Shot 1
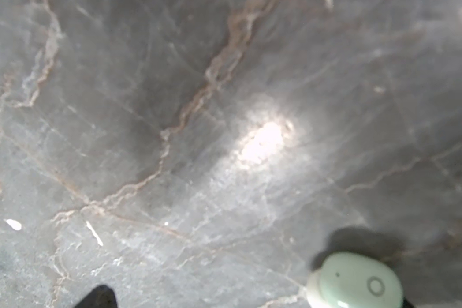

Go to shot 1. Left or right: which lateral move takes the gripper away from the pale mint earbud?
Left.

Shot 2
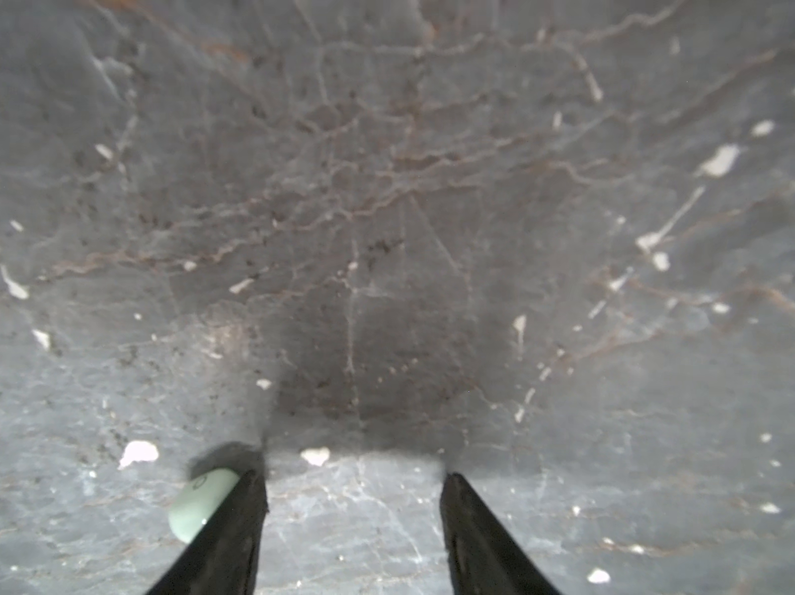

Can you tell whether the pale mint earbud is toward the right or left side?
Left.

